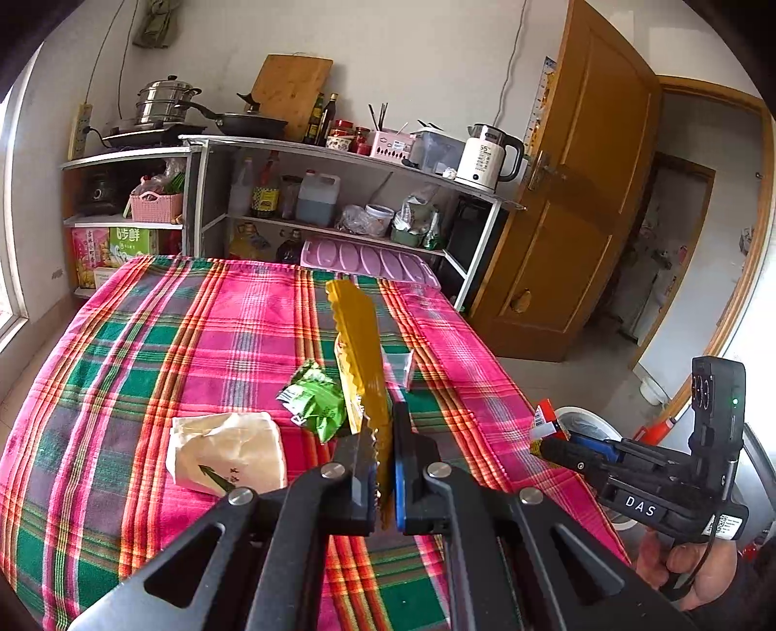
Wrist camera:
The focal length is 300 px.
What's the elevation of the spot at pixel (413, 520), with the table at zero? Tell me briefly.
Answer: Measured up from the table, the spot at pixel (413, 520) is at 136 mm.
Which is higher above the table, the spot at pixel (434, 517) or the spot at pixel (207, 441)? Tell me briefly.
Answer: The one that's higher is the spot at pixel (434, 517).
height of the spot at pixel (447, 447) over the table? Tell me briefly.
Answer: Relative to the table, the height of the spot at pixel (447, 447) is 0 mm.
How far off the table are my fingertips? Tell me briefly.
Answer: The tool tip's height over the table is 109 mm.
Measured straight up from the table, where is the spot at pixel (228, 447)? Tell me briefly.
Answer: Measured up from the table, the spot at pixel (228, 447) is at 30 mm.
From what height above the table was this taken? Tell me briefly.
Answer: The lens's height over the table is 206 mm.
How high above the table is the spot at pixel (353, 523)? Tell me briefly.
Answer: Measured up from the table, the spot at pixel (353, 523) is at 132 mm.
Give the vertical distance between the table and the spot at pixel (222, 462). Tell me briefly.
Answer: The spot at pixel (222, 462) is 25 mm above the table.
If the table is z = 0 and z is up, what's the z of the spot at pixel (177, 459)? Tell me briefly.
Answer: Relative to the table, the height of the spot at pixel (177, 459) is 33 mm.
